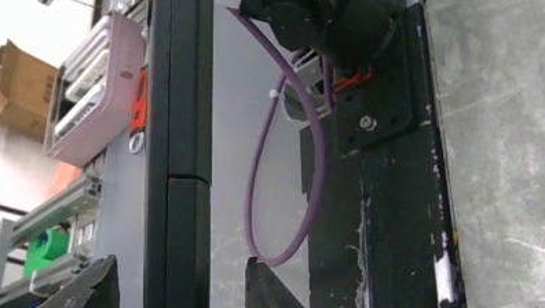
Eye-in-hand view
### Depth of the remote at (179, 186) from the viewer? Give it in cm. Round it.
11 cm

### What's the depth of the spot at pixel (234, 2) in this frame? Give it in cm. Round it.
44 cm

### Less than 5 cm between the lens and the spot at pixel (169, 211)?
No

### Which is further off, the spot at pixel (463, 59) or the spot at pixel (158, 39)?
The spot at pixel (463, 59)

### Need the closer of the spot at pixel (351, 81) and the spot at pixel (21, 189) to the camera.
The spot at pixel (351, 81)

